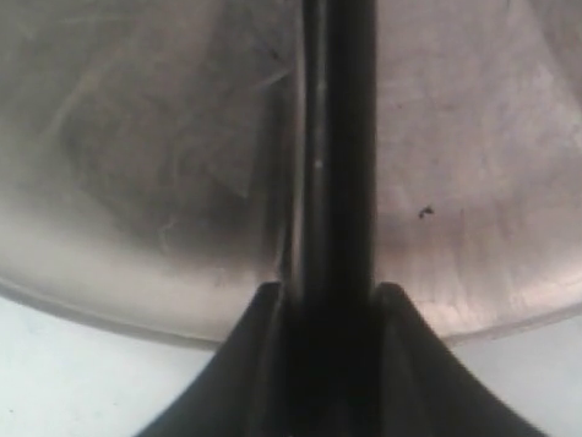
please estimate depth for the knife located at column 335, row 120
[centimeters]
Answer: 11
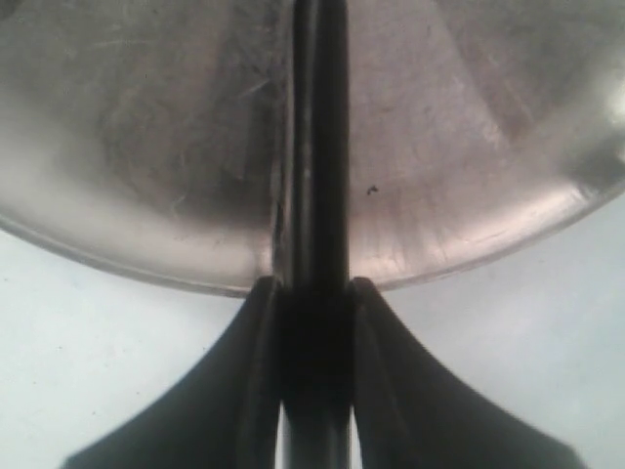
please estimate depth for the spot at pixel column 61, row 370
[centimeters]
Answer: 16
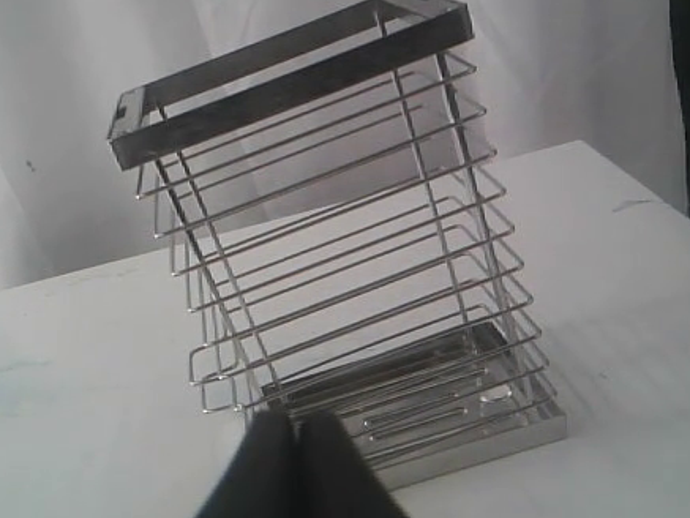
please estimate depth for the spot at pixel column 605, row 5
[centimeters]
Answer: 76
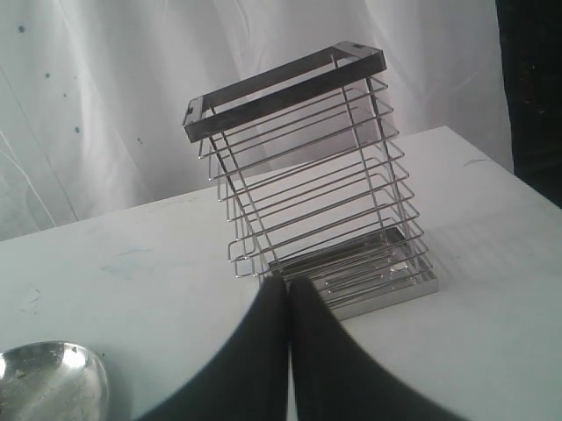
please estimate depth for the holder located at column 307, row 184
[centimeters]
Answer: 65
